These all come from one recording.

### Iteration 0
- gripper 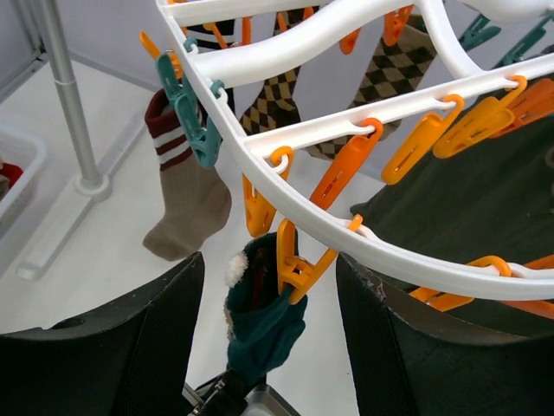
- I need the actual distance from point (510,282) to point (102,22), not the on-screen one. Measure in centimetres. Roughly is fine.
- 84 centimetres
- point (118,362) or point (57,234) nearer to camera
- Point (118,362)
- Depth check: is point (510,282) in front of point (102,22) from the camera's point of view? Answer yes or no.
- Yes

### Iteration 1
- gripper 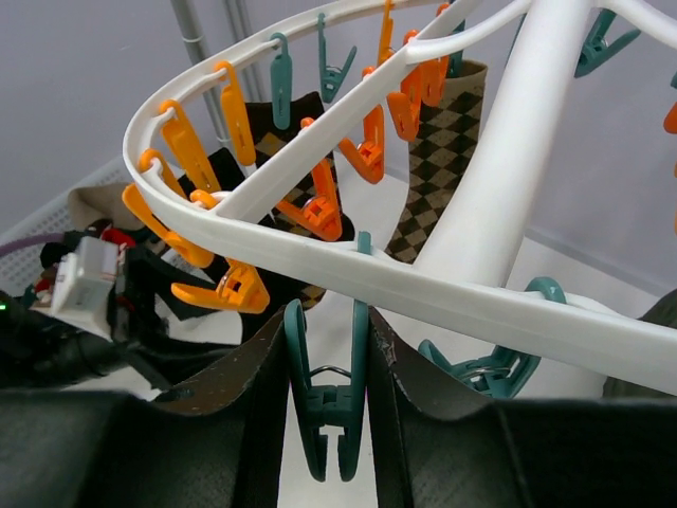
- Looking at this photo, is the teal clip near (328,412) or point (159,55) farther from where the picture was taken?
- Point (159,55)
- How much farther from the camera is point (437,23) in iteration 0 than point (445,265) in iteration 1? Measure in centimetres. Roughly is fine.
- 8 centimetres
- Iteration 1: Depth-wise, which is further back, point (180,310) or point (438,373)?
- Point (180,310)
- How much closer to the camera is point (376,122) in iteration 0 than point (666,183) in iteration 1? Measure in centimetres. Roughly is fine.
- 38 centimetres
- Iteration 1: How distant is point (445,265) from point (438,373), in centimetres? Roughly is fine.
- 5 centimetres
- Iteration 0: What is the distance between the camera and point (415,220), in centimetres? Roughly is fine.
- 54 centimetres
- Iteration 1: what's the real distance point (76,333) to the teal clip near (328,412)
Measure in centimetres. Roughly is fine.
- 29 centimetres
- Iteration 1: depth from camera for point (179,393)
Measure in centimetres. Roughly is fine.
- 8 centimetres
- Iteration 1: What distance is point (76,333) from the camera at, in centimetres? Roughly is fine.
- 33 centimetres
